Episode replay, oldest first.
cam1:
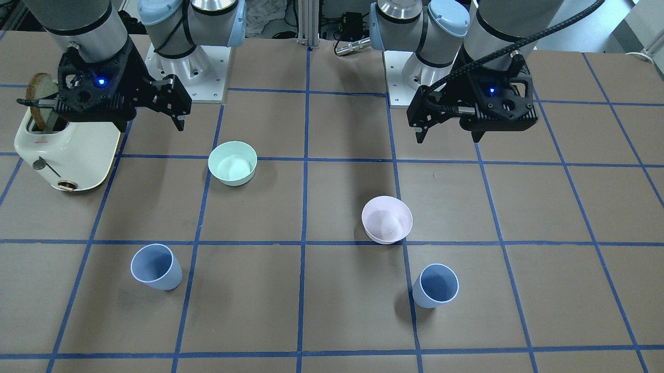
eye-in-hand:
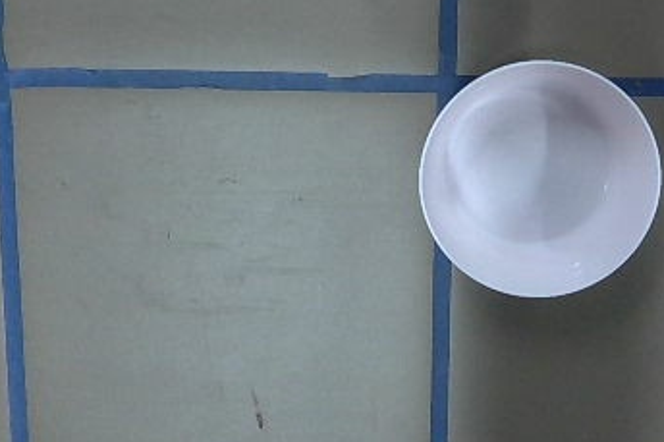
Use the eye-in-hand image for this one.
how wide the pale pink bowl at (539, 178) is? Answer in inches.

Roughly 4.8 inches.

